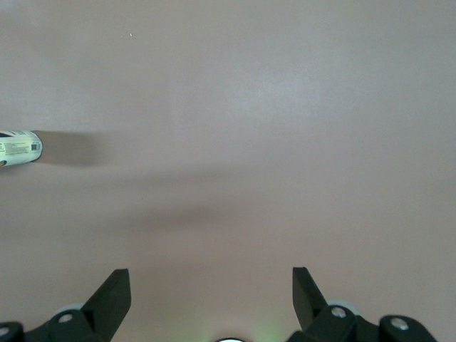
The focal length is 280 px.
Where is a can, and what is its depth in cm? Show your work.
Position in the image: (21, 146)
Edge pixels: (21, 130), (21, 163)
Size in the image = 163 - 130 = 33 px
True size ≈ 7.3 cm
Depth = focal length * true size / size in the image = 280 * 7.3 / 33 = 61.9 cm
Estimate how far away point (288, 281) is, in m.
0.682
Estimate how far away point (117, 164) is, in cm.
64.6
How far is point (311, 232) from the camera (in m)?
0.659
